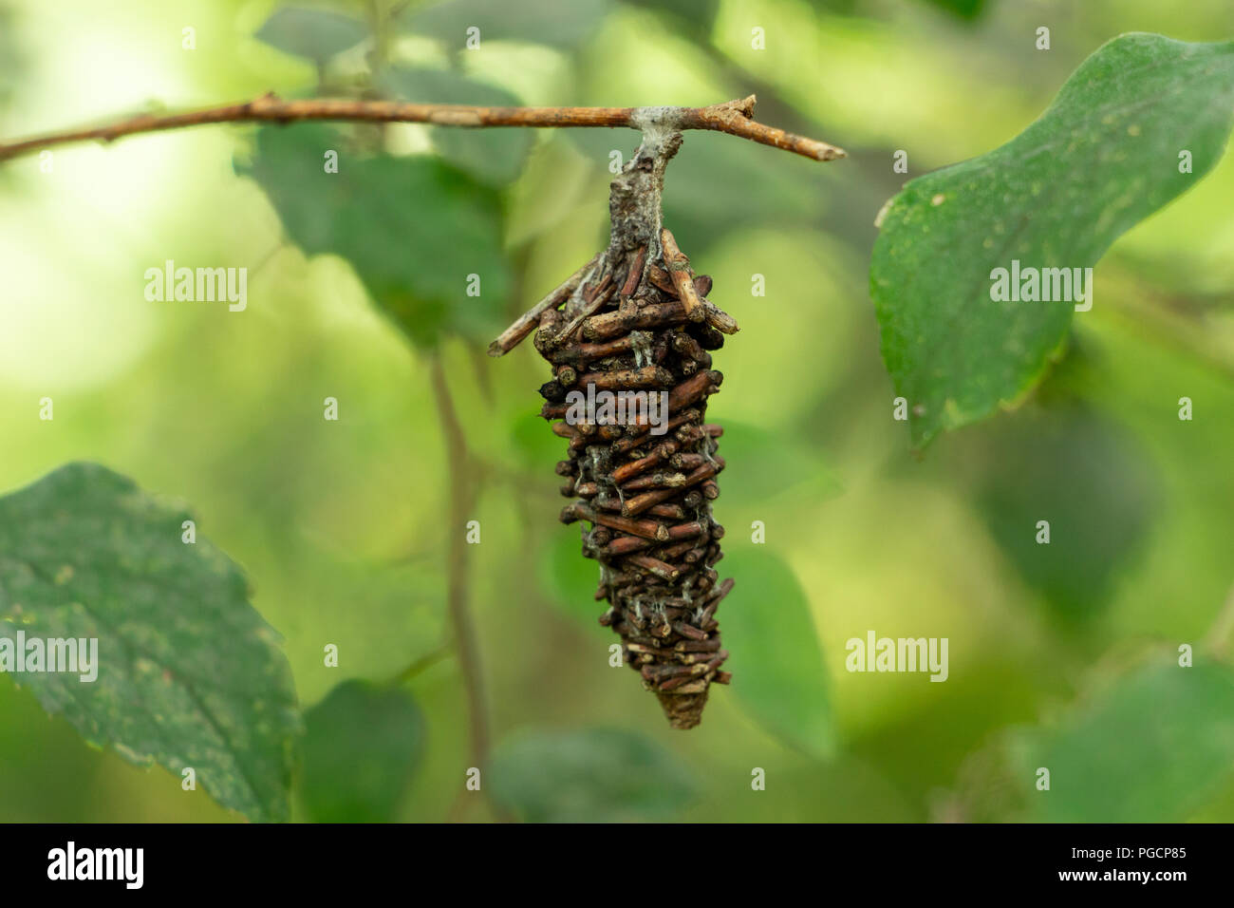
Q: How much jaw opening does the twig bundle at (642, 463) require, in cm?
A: Roughly 1.2 centimetres.
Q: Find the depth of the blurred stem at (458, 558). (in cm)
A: I'd estimate 16.3 centimetres.
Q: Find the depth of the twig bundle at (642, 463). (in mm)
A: Estimated at 102 millimetres.
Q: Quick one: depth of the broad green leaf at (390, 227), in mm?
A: 148 millimetres from the camera.
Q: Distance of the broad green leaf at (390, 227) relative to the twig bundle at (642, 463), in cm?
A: Approximately 5.7 centimetres.
